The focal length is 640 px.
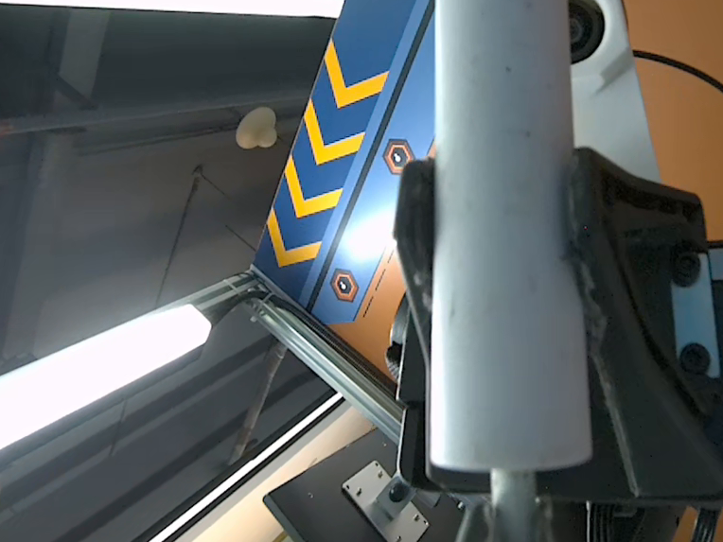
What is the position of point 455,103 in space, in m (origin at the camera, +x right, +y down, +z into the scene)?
(0.016, -0.026, 0.101)

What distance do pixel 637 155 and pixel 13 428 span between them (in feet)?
2.252

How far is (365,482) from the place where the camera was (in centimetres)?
90.2

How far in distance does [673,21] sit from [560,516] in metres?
0.606

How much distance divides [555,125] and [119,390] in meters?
0.759

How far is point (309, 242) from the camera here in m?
0.919

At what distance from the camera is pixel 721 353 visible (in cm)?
15.1

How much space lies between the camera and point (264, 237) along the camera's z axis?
964mm

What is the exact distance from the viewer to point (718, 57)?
54.5 centimetres

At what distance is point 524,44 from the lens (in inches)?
3.96

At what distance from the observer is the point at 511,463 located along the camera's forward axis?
90 mm

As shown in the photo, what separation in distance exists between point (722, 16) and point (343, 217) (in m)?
0.520

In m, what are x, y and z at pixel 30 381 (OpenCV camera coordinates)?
(-0.311, 0.093, 0.755)

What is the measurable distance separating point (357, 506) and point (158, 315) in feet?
1.077

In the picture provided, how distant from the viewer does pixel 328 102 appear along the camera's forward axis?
0.824 meters

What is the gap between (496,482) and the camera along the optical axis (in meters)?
0.094

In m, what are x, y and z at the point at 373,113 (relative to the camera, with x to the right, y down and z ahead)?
(0.019, -0.184, 0.789)

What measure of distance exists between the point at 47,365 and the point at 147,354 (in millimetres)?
94
